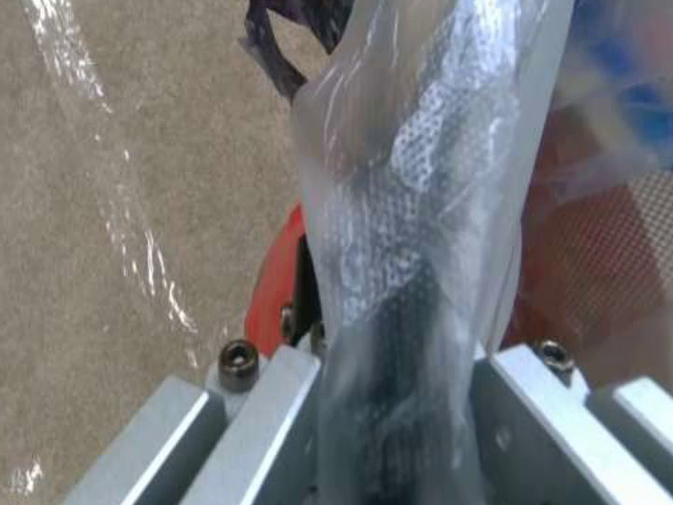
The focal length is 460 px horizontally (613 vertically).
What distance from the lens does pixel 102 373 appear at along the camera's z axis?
1.311ft

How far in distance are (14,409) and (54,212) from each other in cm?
13.3

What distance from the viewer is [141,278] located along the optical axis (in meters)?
0.43

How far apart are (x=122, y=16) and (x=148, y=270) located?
21.3 cm

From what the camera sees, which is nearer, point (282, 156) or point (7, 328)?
point (7, 328)

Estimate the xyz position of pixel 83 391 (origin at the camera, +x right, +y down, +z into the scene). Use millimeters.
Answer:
(-222, 91, 392)

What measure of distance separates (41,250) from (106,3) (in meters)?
0.21

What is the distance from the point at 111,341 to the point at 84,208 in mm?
100

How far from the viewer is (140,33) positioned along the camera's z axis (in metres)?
0.47

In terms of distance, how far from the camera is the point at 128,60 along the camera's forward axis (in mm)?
463

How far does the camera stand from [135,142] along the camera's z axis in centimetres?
44.9

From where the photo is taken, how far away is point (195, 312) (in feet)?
1.43

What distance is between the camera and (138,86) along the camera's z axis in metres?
0.46

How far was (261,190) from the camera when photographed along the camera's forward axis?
1.583 feet

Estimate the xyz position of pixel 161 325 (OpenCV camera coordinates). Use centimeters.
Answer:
(-16.5, 5.2, 42.3)

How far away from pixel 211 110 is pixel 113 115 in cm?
9.8

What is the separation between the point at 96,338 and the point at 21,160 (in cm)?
14.7

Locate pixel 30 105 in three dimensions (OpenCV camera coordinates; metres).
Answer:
(-0.298, -0.107, 0.423)

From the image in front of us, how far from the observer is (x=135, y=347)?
0.41 metres

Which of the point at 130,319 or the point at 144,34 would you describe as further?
the point at 144,34

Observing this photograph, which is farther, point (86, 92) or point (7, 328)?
point (86, 92)
